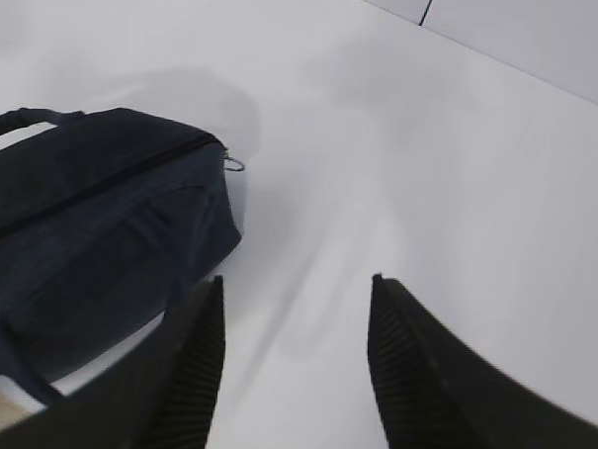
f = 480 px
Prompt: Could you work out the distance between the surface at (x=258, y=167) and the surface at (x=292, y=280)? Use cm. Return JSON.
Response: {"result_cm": 12.9}

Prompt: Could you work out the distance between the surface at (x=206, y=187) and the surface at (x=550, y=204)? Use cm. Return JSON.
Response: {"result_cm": 37.6}

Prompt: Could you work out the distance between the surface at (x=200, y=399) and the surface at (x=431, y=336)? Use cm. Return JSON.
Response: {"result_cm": 4.6}

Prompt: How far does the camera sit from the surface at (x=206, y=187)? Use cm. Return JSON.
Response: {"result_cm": 36.8}

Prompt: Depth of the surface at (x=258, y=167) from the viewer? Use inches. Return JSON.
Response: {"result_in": 20.7}

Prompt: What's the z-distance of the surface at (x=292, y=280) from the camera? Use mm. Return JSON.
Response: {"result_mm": 490}

